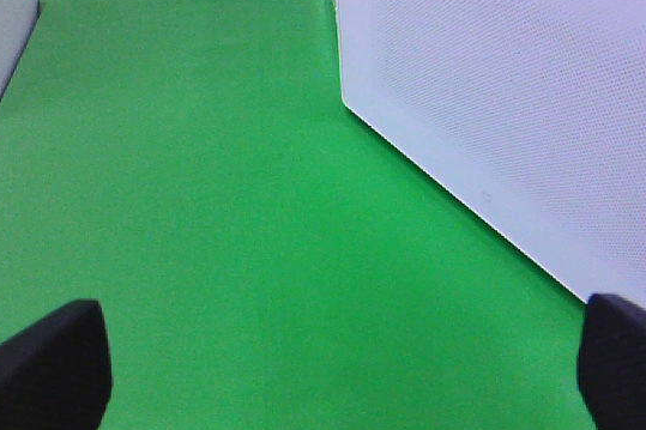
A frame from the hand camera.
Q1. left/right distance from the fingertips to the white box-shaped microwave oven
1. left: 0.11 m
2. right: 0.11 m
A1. 2.

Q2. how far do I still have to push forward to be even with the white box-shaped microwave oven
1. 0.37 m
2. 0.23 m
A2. 2.

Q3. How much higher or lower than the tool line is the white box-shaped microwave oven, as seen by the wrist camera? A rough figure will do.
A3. up: 0.02 m

